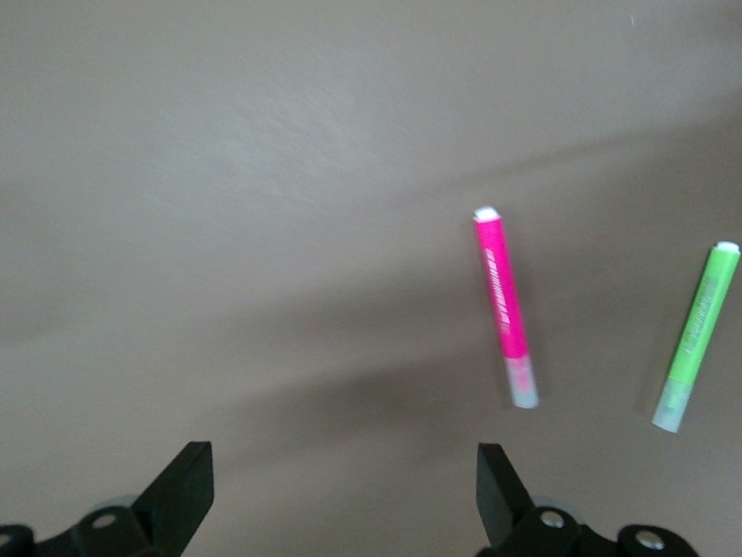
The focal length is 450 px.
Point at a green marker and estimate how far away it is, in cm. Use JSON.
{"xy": [696, 337], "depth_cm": 29.3}
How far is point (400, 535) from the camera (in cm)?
31.0
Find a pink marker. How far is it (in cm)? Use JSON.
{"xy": [507, 308], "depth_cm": 28.4}
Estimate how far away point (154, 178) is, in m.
0.264
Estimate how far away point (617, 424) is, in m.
0.311
